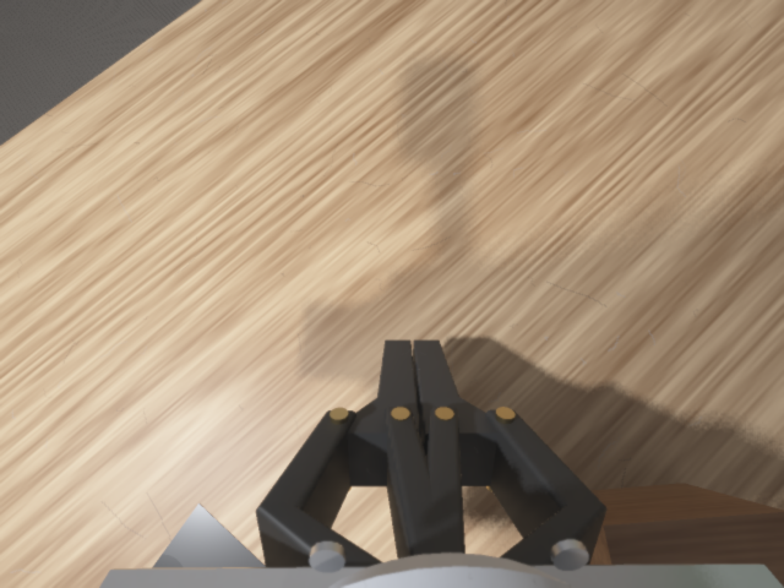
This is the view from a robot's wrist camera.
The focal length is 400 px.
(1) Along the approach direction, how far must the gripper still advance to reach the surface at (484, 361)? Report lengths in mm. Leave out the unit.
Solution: 18
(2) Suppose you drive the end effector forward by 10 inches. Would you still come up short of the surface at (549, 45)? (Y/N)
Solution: N
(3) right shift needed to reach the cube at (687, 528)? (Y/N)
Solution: Y
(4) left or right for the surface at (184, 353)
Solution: left
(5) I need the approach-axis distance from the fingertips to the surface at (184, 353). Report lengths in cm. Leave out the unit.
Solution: 3.5
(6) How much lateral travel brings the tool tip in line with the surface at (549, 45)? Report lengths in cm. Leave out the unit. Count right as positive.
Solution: +7.5
